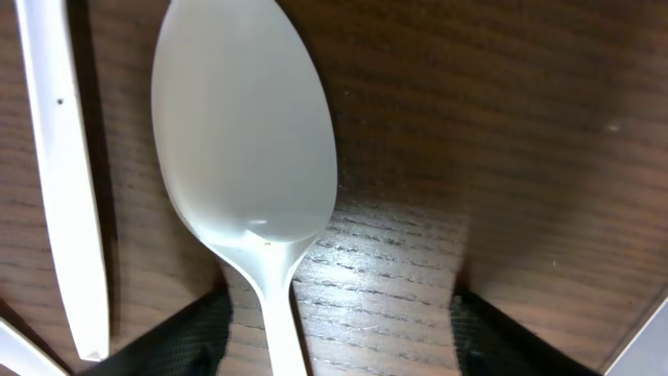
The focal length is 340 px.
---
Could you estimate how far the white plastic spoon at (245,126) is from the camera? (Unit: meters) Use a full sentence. The range from the camera to the white plastic spoon at (245,126) is 0.070m.
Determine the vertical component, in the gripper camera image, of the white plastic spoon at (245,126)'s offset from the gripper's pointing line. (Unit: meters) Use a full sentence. For the arm to point straight at the white plastic spoon at (245,126), its up/down shift in the gripper's own frame is 0.053m up.
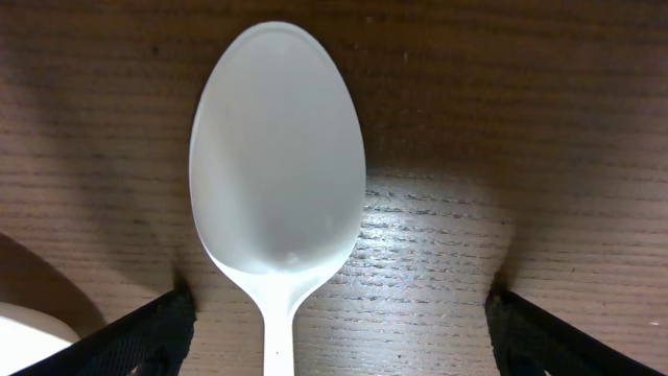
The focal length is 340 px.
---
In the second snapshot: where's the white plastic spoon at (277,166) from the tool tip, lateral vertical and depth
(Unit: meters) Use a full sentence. The hand-frame displacement from the fingertips to the white plastic spoon at (277,166) is 0.011m left, 0.046m up and 0.008m back.
